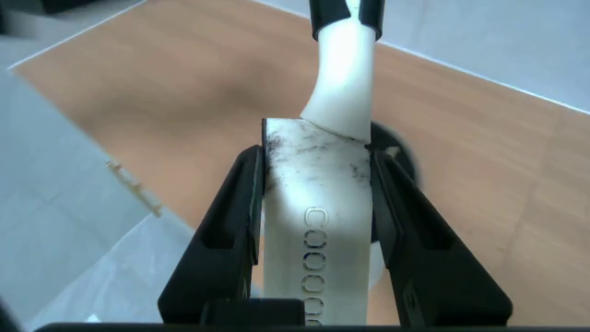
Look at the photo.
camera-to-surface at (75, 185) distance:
104 cm.
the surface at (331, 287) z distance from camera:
12 cm.
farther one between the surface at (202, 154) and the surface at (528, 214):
The surface at (202, 154).
